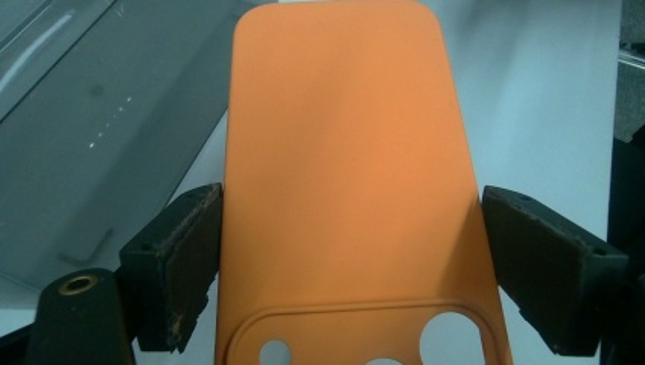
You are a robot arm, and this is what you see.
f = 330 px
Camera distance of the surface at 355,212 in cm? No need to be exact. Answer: 8
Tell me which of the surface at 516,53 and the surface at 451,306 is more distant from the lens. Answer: surface at 516,53
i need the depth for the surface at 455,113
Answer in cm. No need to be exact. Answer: 9
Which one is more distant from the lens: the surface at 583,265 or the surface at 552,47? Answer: surface at 552,47
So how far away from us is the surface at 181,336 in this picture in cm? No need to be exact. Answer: 7
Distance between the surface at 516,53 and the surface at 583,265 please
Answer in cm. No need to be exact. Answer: 23
